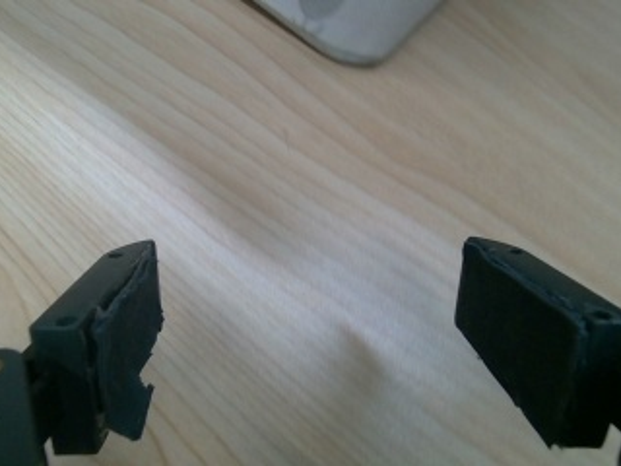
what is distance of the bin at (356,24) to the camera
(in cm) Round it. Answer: 16 centimetres
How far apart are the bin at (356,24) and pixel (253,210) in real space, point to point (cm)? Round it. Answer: 8 centimetres
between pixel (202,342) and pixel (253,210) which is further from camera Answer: pixel (253,210)
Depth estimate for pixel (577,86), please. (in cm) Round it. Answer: 21 centimetres
